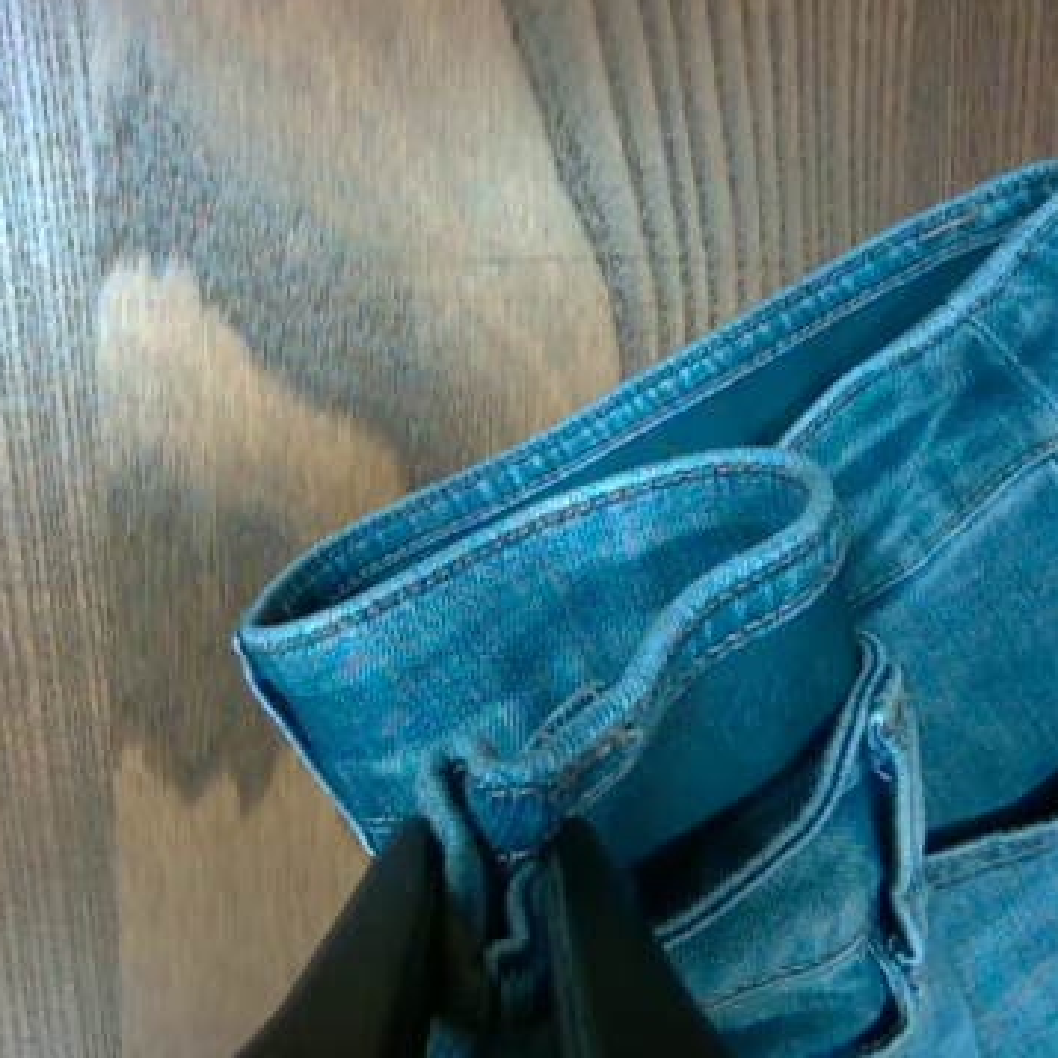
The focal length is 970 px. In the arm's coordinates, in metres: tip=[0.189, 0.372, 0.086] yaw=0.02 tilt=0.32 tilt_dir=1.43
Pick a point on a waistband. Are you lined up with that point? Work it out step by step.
Waistband: pixel (446, 552)
Where the gripper would land: (472, 626)
Gap right in the picture ≈ -0.005 m
Gap up in the picture ≈ 0.015 m
Picture right, in the arm's axes = (cos(yaw), sin(yaw)) = (cos(0.02), sin(0.02)) = (1.000, 0.020)
Picture up, in the arm's axes = (-sin(yaw), cos(yaw)) = (-0.020, 1.000)
Move = gap right × picture right + gap up × picture up = -0.005 × (1.000, 0.020) + 0.015 × (-0.020, 1.000) = (-0.005, 0.015) m
Target = tip + move = (0.189, 0.372) + (-0.005, 0.015) = (0.184, 0.387) m
Distance to move = √((-0.005)² + 0.015²) = 0.016 m
Lined up (within 0.02 m)? 0.016 < 0.02, so yes
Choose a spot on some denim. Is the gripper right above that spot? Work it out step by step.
Denim: pixel (872, 617)
Where the gripper would land: (472, 626)
Gap right in the picture ≈ 0.081 m
Gap up in the picture ≈ 0.001 m
Picture right, in the arm's axes = (cos(yaw), sin(yaw)) = (cos(0.02), sin(0.02)) = (1.000, 0.020)
Picture up, in the arm's axes = (-sin(yaw), cos(yaw)) = (-0.020, 1.000)
Move = gap right × picture right + gap up × picture up = 0.081 × (1.000, 0.020) + 0.001 × (-0.020, 1.000) = (0.081, 0.003) m
Target = tip + move = (0.189, 0.372) + (0.081, 0.003) = (0.270, 0.375) m
Distance to move = √(0.081² + 0.003²) = 0.081 m
Lined up (within 0.02 m)? 0.081 ≥ 0.02, so no
